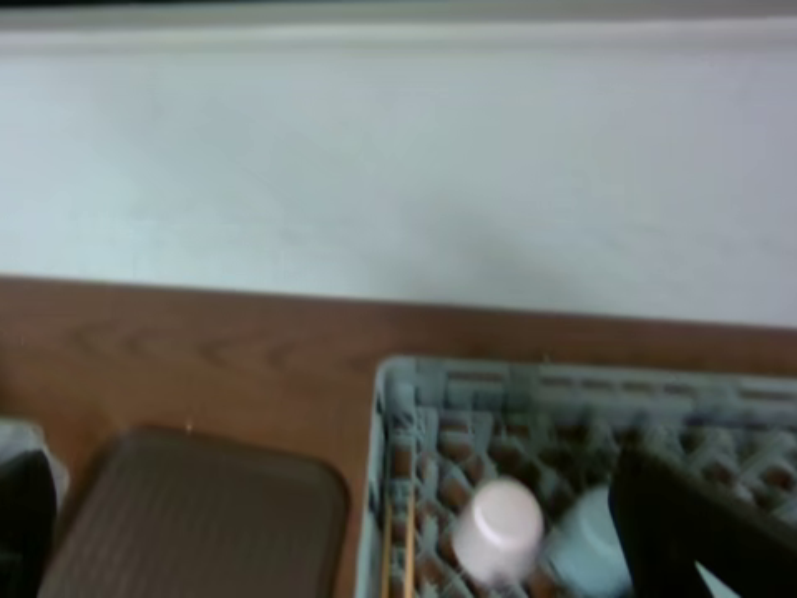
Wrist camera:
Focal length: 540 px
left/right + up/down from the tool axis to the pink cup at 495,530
129 mm to the right / 288 mm down.
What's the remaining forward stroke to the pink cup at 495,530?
Roughly 252 mm.
